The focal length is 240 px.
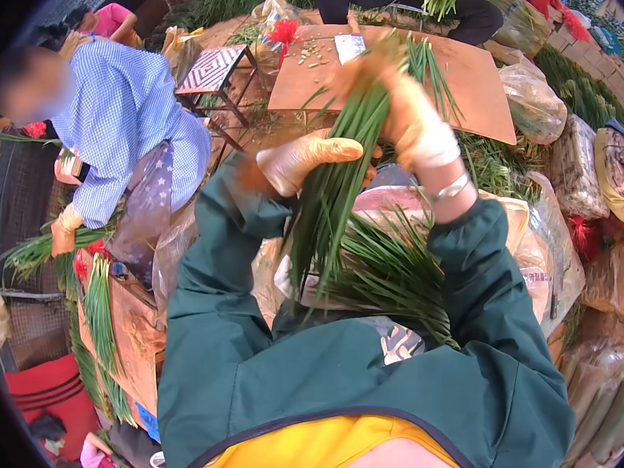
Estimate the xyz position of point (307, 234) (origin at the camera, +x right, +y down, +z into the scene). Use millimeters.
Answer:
(-6, 1, 315)

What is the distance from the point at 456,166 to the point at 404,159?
6.1cm

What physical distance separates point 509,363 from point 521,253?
17.08 inches

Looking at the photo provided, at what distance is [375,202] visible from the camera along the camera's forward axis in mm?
444

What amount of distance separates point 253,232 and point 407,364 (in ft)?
0.72

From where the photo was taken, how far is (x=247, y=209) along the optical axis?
246 mm

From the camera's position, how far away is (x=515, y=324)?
17.4 cm

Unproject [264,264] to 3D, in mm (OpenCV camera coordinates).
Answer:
(-127, 80, 624)

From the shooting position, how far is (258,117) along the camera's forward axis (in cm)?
100.1

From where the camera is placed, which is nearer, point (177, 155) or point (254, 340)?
point (254, 340)

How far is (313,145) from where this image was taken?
245 mm

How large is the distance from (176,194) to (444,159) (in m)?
0.67

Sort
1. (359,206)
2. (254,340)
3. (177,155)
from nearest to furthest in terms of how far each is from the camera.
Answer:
(254,340), (359,206), (177,155)

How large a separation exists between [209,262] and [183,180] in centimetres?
46.0

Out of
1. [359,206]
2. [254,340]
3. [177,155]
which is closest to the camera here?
[254,340]

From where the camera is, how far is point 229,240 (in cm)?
27.6

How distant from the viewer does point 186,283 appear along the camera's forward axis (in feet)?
0.91

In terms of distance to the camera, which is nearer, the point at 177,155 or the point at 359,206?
the point at 359,206

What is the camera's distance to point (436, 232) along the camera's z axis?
27.2 cm

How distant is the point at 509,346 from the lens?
0.17 meters

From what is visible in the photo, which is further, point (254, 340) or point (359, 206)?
point (359, 206)

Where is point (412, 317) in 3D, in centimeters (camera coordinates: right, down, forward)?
(17.2, 14.5, 37.1)

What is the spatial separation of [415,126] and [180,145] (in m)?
0.61
